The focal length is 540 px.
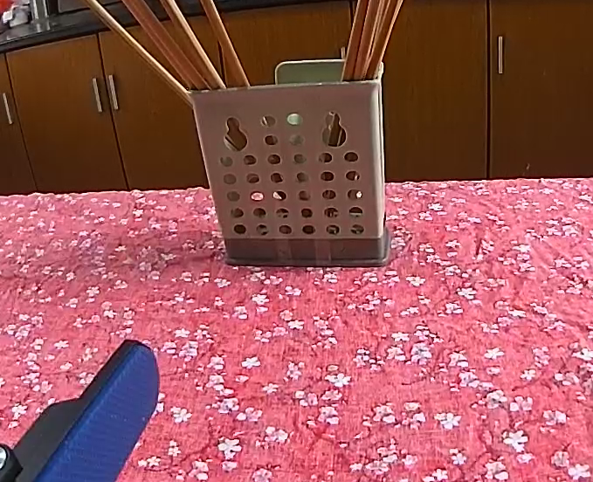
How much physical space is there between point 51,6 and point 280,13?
1.123m

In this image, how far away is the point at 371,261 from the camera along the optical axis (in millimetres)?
390

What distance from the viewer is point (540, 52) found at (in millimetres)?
1296

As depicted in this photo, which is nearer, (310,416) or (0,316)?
(310,416)

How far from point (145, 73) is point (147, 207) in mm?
1066

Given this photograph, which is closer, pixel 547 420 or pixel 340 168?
pixel 547 420

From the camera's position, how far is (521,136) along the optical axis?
142.7 centimetres

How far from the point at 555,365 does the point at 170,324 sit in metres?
0.243

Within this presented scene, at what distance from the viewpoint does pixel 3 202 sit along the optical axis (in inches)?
22.81

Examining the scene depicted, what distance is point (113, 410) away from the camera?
97 mm

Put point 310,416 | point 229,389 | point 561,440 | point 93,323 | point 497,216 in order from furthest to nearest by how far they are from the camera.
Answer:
1. point 497,216
2. point 93,323
3. point 229,389
4. point 310,416
5. point 561,440

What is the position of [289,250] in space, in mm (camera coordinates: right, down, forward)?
(-5, 7, 399)

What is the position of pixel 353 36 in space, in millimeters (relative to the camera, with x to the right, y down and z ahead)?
(31, -119, 297)

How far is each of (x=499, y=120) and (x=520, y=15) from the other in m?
0.307

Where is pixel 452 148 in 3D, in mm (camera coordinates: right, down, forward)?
(442, -263, 1471)

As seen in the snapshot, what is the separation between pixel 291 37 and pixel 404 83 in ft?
1.087

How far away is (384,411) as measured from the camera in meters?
0.268

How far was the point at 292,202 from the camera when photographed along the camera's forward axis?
0.377m

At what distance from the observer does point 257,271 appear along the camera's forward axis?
1.330 ft

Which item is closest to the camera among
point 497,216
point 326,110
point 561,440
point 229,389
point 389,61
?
point 561,440

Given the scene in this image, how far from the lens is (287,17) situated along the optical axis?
4.385ft

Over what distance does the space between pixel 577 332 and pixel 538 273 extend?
7.0 centimetres

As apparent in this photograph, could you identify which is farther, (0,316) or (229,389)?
(0,316)
